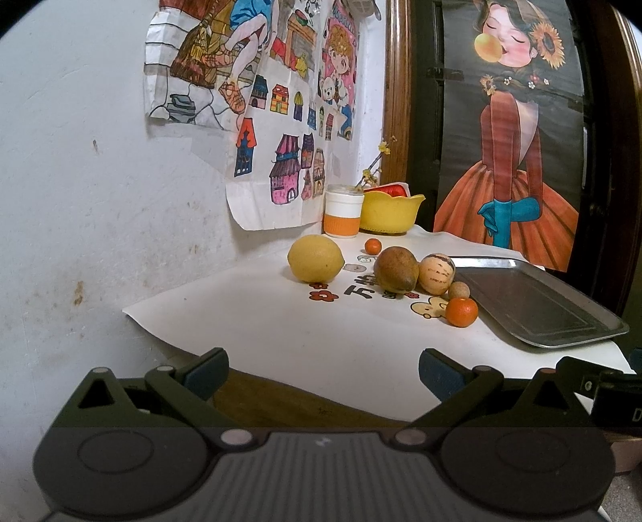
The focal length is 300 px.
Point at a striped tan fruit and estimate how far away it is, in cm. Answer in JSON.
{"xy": [435, 267], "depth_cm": 32.5}
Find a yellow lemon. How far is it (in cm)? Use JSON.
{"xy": [315, 258], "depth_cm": 33.0}
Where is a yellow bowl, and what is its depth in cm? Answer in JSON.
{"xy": [386, 214], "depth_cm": 66.3}
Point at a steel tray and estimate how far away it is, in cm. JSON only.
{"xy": [538, 308], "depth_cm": 31.3}
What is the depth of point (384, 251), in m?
0.334
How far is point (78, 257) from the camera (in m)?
0.177
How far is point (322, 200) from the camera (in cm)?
62.9
